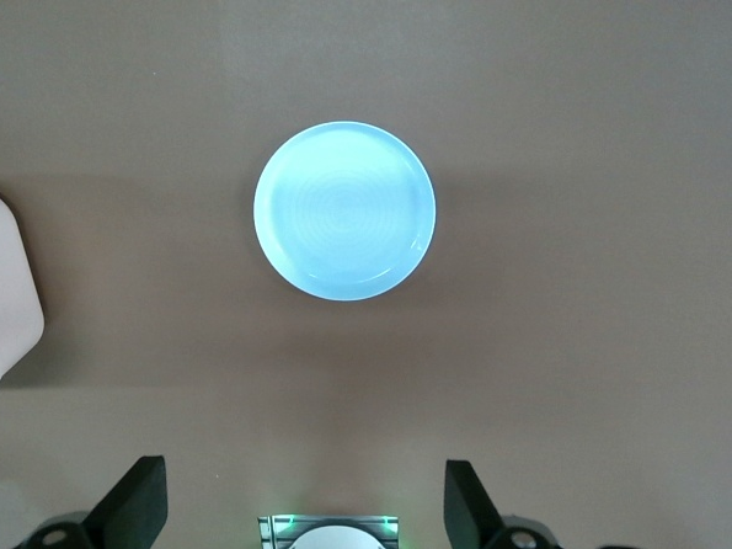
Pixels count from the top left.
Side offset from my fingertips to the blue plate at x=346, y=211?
1.9cm to the right
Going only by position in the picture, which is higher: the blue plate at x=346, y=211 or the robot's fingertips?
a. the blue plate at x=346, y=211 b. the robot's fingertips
a
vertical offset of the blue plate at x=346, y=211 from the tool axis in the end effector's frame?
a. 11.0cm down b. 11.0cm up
b
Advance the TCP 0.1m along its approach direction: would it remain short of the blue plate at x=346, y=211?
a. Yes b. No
a
